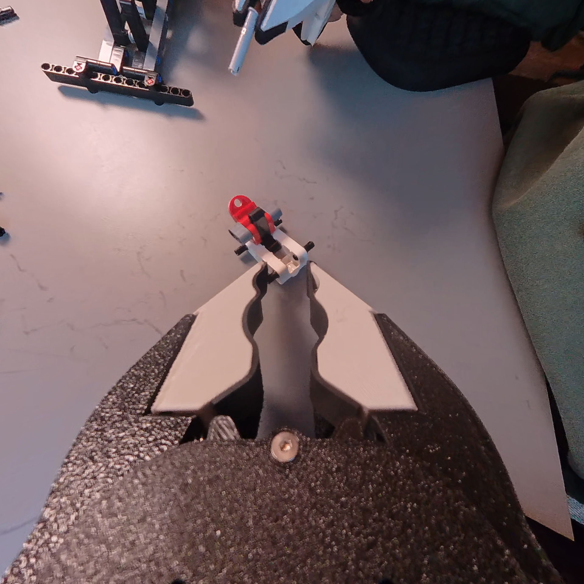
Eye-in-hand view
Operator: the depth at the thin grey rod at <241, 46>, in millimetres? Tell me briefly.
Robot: The thin grey rod at <241, 46> sits 108 mm from the camera.
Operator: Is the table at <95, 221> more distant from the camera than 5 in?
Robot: Yes.
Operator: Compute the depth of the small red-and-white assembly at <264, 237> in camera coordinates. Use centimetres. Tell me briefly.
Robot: The z-distance from the camera to the small red-and-white assembly at <264, 237> is 15.8 cm.
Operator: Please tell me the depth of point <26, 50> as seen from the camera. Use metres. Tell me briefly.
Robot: Relative to the camera, point <26, 50> sits at a depth of 0.189 m.
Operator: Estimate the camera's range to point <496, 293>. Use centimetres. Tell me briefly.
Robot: Point <496, 293> sits 18.6 cm from the camera.
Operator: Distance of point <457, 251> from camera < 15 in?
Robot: Yes.
